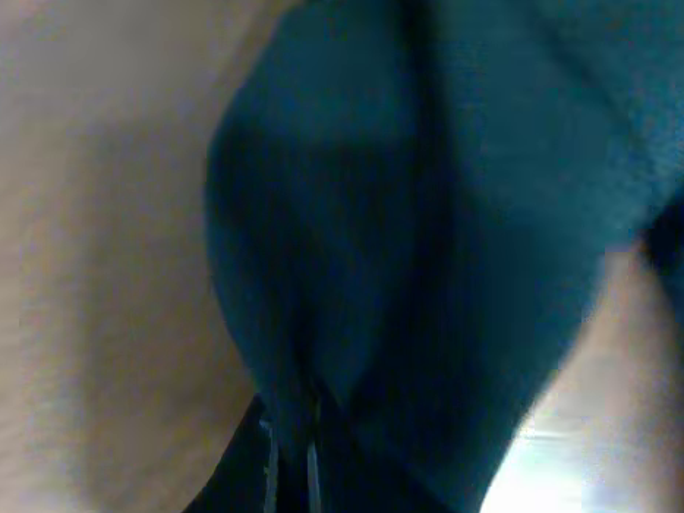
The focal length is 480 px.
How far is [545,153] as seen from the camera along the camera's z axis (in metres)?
0.101

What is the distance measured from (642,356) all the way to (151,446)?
0.105 meters

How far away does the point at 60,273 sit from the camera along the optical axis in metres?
0.097

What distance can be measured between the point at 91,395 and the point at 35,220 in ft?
0.130

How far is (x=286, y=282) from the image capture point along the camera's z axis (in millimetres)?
99

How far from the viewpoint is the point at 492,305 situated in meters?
0.103

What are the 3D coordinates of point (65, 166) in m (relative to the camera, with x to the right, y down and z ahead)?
(-0.060, -0.020, 0.097)

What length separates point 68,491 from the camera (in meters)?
0.096

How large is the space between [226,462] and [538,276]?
0.236 ft

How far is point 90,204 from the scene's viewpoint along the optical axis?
3.83 inches

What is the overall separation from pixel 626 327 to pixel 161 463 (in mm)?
102

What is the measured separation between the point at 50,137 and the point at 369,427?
0.304ft

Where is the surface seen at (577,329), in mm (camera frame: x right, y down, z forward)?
(49, 15, 104)

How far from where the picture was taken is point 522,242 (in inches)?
4.01

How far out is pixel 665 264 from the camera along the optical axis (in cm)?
10.5

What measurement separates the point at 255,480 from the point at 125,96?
0.082 metres

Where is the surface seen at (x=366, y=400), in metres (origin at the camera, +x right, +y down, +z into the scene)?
(0.005, 0.030, 0.101)

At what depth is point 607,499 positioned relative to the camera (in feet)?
0.343
